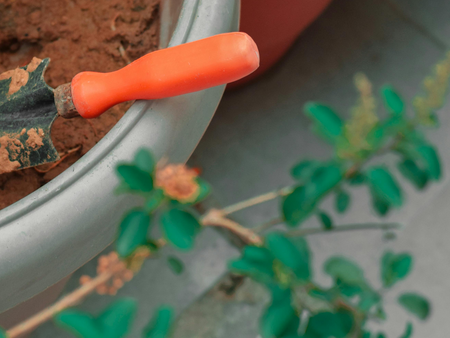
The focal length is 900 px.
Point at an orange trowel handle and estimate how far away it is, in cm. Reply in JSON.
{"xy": [167, 73], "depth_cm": 56.7}
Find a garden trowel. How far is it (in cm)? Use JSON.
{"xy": [34, 107], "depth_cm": 64.2}
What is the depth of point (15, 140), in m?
0.64
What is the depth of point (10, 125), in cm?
64.8
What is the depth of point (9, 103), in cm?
65.4
